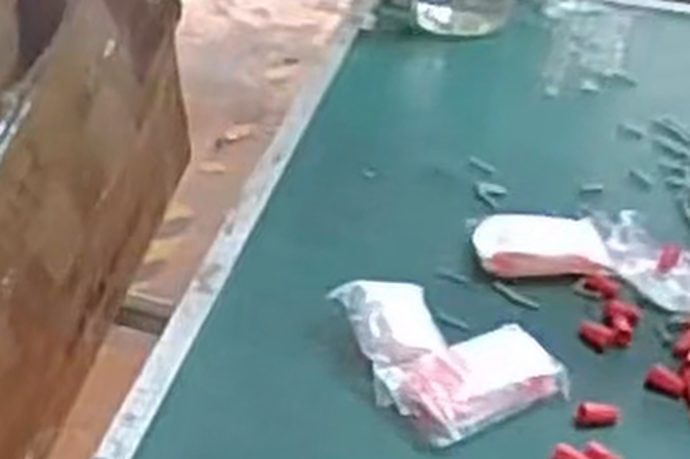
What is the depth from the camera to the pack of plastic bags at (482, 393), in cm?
75.7
